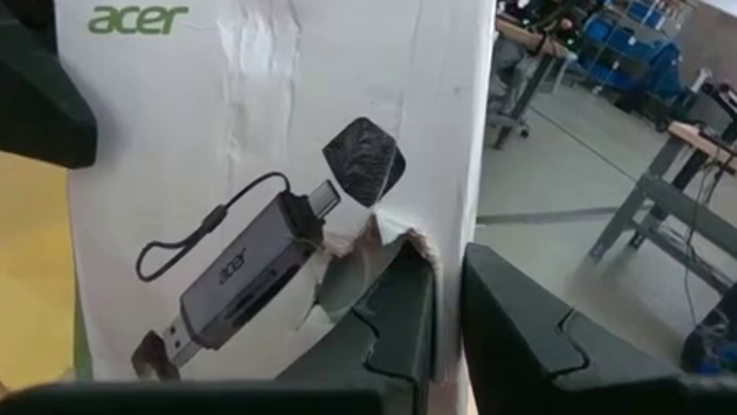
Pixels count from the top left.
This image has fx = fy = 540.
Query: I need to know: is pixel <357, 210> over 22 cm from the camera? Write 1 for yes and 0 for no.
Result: 0
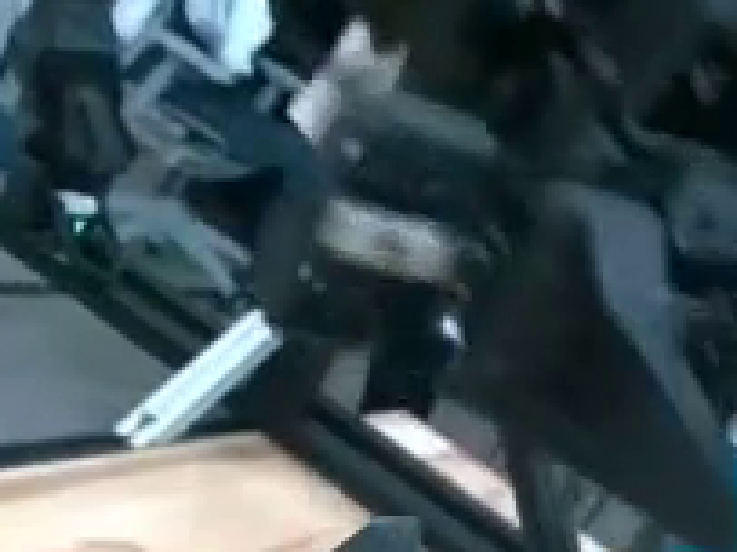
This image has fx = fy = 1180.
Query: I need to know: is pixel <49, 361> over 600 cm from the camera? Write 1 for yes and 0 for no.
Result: 0
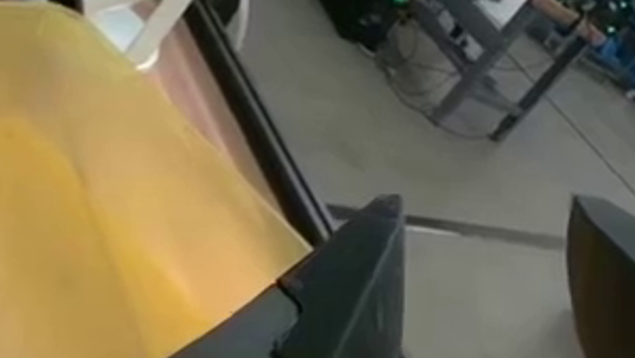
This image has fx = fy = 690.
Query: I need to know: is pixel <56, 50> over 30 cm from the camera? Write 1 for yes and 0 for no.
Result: 1
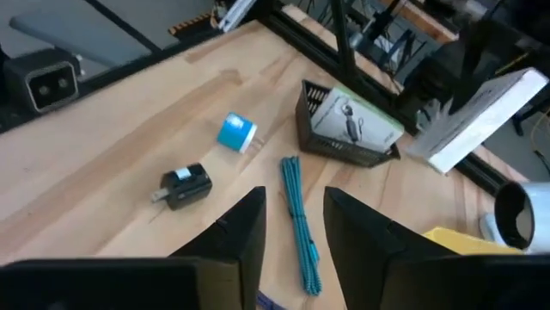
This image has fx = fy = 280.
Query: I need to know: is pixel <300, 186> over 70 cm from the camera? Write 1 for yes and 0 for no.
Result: 0
